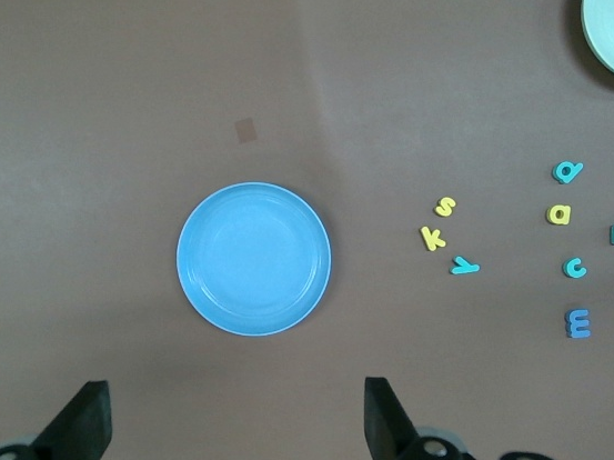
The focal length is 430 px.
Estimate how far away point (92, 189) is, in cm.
58.2
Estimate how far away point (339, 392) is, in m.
0.576
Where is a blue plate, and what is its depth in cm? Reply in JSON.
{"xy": [254, 258], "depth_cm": 56.8}
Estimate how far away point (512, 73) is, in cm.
54.5
